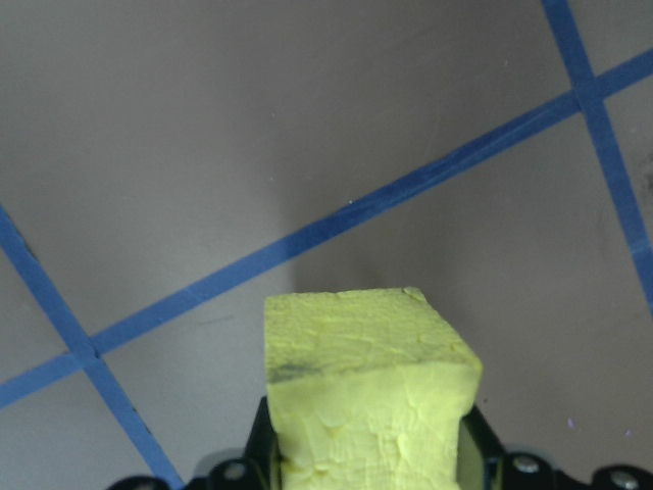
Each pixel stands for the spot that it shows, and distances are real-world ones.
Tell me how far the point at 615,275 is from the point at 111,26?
0.764 feet

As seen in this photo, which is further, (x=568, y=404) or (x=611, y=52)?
(x=568, y=404)

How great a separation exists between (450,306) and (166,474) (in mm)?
152

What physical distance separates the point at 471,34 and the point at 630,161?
3.45 inches

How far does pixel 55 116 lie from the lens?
0.595ft

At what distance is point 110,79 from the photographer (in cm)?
18.0

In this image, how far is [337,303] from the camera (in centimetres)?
17.1

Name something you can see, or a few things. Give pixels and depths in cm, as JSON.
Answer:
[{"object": "yellow block", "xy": [367, 392], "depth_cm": 12.8}]

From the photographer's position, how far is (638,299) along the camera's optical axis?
21.4 cm

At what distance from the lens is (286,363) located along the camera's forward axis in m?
0.133

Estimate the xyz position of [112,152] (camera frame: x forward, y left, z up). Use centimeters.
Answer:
(18.6, 8.6, 3.6)

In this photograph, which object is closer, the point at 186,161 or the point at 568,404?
the point at 186,161

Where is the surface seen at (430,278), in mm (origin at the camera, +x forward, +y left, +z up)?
(206, -43, -15)

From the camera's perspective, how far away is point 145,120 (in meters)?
0.184

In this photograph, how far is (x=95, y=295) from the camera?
0.198m

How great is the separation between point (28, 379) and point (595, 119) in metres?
0.266

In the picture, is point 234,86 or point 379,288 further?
point 379,288

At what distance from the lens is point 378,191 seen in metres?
0.196
